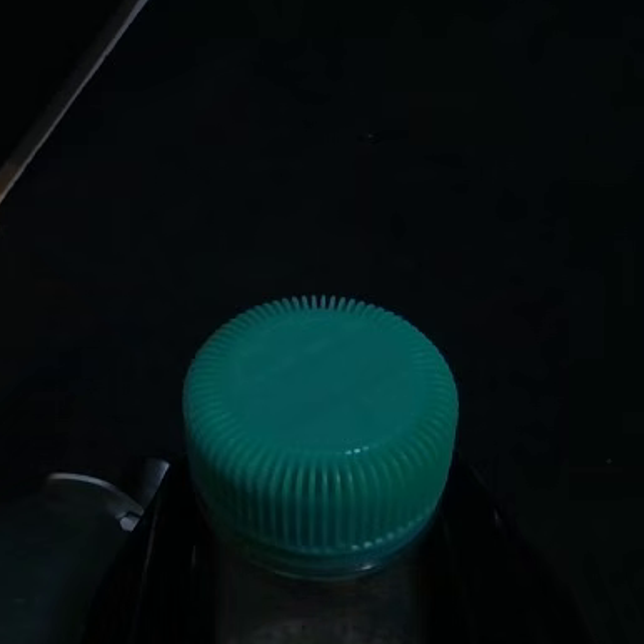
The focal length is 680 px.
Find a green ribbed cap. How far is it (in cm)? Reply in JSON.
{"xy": [321, 399], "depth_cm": 7.0}
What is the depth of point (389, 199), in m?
0.600
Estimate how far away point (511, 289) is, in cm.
57.3
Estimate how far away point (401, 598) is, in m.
0.076
